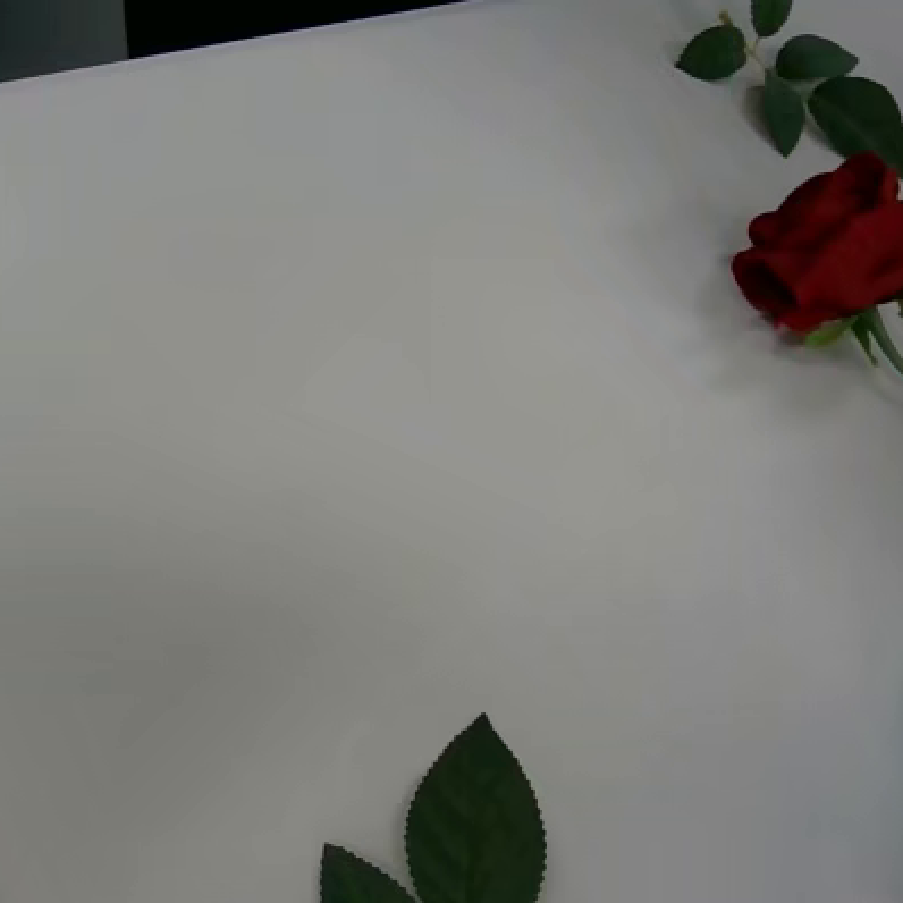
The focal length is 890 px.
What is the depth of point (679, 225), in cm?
44.1
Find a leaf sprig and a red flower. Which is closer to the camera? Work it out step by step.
Leaf sprig: at (477, 849), depth ≈ 27.5 cm
Red flower: at (851, 239), depth ≈ 37.8 cm
Comparison: 27.5 < 37.8
Closer to the camera: leaf sprig
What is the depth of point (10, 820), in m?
0.26
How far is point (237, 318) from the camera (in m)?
0.35
